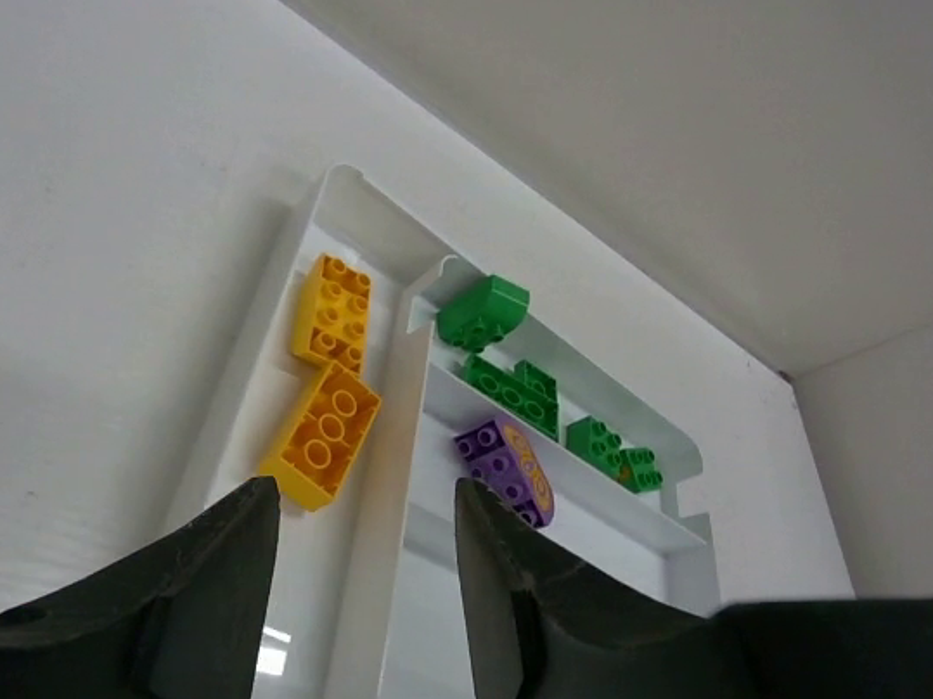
From the camera's view, to catch the yellow brick at 312,455 before it topples sideways into the green brick at 476,320, put the support on its right or left side?
right
Going sideways from the left border of the picture to the green brick at 476,320, would the path cross the yellow brick at 312,455's horizontal position?
yes
